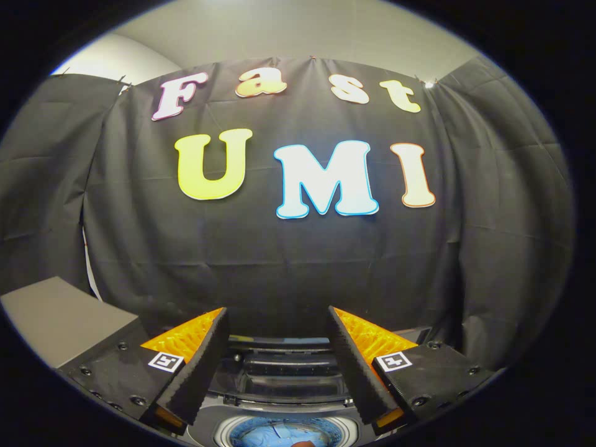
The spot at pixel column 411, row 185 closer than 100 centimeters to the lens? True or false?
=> True.
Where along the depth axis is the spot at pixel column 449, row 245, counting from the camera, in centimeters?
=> That's 65.8 centimeters.
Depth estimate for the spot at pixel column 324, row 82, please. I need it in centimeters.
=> About 68.2 centimeters.
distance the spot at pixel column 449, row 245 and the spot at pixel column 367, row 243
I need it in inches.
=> Close to 15.1 inches.
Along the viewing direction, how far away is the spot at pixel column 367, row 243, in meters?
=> It's 0.675 meters away.
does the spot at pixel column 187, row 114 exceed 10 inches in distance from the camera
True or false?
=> True.
